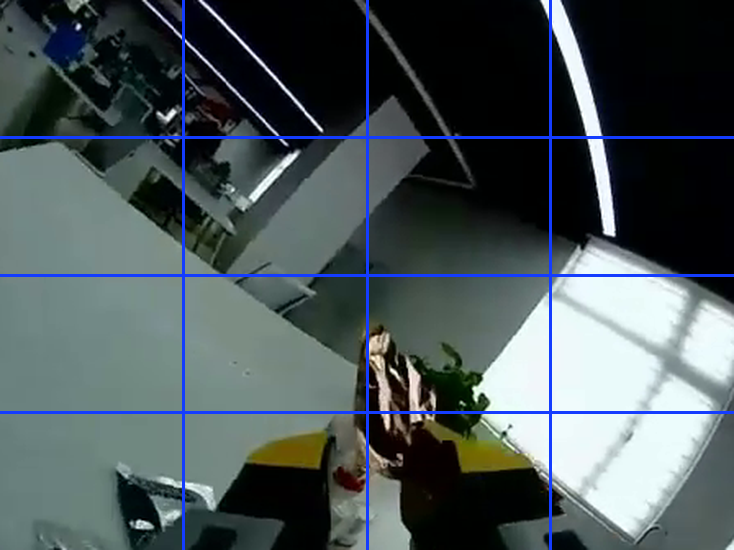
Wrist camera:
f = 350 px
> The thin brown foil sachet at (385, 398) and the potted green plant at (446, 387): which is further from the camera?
the potted green plant
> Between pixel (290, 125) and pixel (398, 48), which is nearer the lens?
pixel (398, 48)
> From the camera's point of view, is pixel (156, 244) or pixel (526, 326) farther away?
pixel (526, 326)
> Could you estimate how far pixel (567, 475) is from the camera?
1.74 m
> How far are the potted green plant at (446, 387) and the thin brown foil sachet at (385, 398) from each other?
0.96 m
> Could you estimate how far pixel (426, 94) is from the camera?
2.77 m
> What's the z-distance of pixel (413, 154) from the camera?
3.30 m
